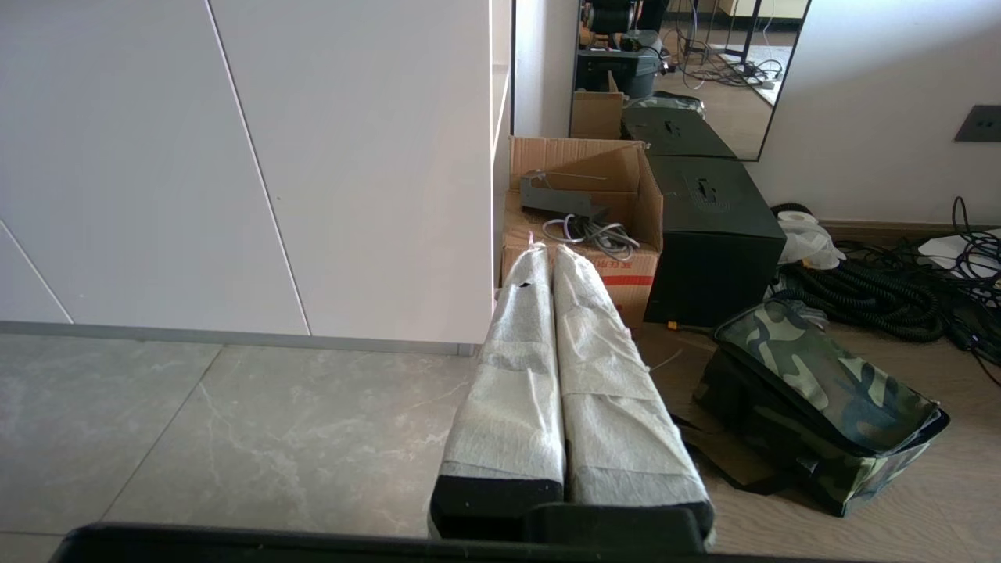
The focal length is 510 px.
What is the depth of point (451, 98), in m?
0.67
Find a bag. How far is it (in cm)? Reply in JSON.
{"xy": [832, 421], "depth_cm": 75.2}
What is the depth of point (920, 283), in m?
1.26
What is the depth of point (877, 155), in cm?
130.0
